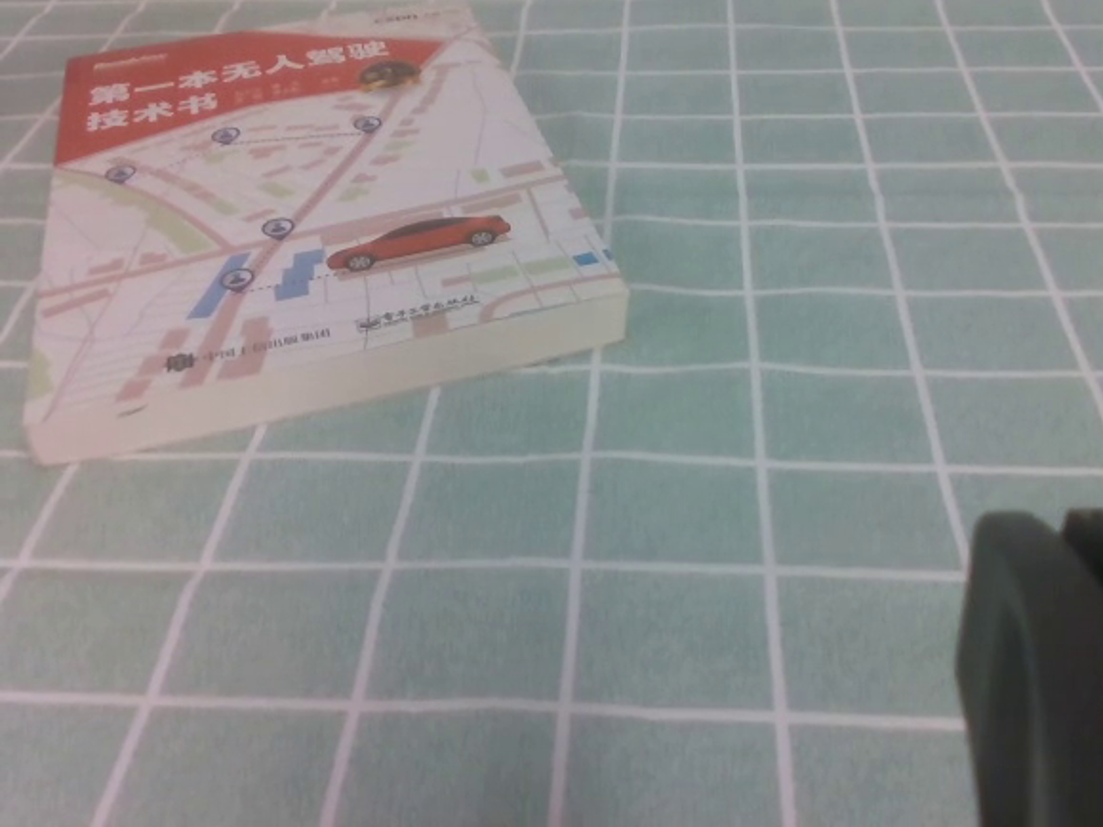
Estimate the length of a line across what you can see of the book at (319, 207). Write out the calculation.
Physical span ~ 18.2 cm
Endpoints: (41, 269), (551, 156)
Span in the image = sqrt((551 - 41)**2 + (269 - 156)**2) = 522 px
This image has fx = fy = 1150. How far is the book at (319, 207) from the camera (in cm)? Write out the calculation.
Depth = focal length * physical span / span in the image = 1150 * 18.2 / 522 = 40.1 cm
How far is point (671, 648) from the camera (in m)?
0.279
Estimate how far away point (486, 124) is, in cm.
45.5
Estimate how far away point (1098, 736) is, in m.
0.073
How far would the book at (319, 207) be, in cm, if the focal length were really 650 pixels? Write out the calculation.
Depth = focal length * physical span / span in the image = 650 * 18.2 / 522 = 22.7 cm
